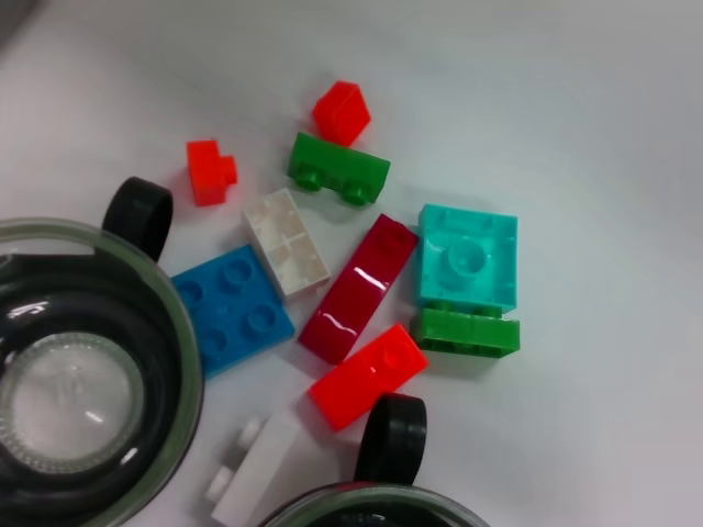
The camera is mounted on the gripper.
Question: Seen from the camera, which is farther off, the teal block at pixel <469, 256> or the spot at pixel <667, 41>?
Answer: My answer is the spot at pixel <667, 41>.

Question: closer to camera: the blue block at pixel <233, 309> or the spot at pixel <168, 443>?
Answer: The spot at pixel <168, 443> is closer.

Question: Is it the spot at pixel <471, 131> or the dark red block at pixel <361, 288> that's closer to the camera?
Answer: Pretty sure it's the dark red block at pixel <361, 288>.

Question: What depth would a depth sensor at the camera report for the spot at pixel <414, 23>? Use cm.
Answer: Roughly 25.0 centimeters from the viewpoint.

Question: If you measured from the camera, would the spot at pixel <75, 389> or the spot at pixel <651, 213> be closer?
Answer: That's the spot at pixel <75, 389>.

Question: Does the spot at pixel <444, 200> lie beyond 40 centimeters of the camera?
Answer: No

